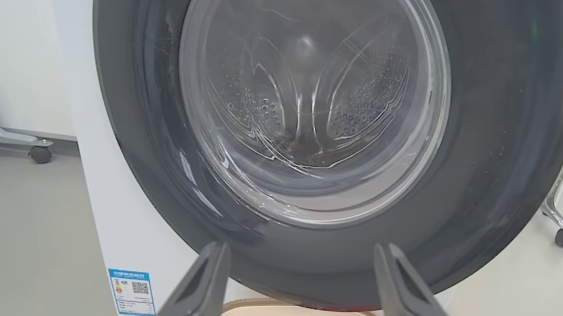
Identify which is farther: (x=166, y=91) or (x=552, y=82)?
(x=166, y=91)

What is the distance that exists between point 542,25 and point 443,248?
8.07 inches

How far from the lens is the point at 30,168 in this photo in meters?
0.983

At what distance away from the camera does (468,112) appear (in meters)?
0.319

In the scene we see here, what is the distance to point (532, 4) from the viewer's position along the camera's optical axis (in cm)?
27.1

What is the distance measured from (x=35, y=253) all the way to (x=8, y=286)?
0.306 ft

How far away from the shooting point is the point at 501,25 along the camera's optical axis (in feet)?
0.951

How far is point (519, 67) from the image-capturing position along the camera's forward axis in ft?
0.939

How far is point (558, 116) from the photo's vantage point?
26.9 cm

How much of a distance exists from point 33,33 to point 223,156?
84.6 cm

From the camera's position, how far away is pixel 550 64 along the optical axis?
269mm

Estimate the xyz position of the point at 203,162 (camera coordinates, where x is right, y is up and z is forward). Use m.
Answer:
(-0.100, -0.008, 0.486)

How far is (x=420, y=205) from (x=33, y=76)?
1.122 metres

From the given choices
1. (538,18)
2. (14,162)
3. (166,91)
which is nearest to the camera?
(538,18)

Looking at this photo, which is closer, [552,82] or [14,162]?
[552,82]

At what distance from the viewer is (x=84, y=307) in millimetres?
604

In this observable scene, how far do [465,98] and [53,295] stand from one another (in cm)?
68.8

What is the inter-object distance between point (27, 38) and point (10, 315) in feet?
2.524

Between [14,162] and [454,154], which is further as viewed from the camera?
[14,162]

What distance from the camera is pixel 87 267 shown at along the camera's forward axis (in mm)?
691

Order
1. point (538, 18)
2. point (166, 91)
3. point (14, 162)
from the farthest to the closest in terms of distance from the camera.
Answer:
point (14, 162), point (166, 91), point (538, 18)

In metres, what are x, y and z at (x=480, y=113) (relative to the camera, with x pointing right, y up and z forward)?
(0.173, 0.039, 0.313)

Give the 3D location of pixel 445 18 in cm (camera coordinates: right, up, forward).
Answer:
(14.1, 11.9, 32.2)
